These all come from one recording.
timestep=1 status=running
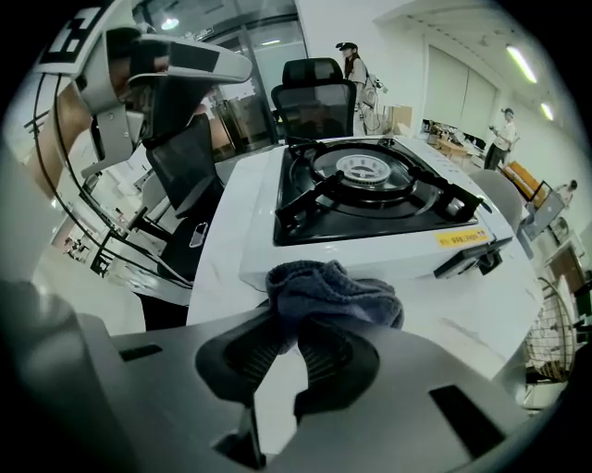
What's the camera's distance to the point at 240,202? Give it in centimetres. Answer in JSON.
{"value_cm": 30}

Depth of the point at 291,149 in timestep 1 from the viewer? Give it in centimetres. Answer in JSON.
{"value_cm": 21}

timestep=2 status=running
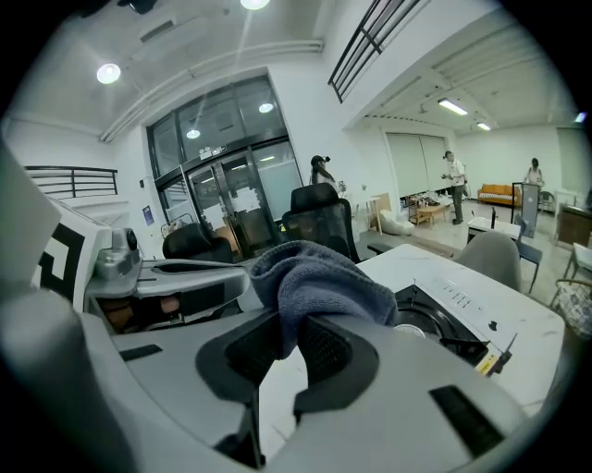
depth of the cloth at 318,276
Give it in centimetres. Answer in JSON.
{"value_cm": 10}

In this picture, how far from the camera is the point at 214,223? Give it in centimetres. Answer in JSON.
{"value_cm": 306}

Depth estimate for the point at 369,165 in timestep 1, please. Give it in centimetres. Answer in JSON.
{"value_cm": 16}

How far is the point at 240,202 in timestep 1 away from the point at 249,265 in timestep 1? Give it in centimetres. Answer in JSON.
{"value_cm": 24}

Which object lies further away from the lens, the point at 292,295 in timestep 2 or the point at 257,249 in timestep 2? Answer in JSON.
{"value": "point at 257,249 in timestep 2"}

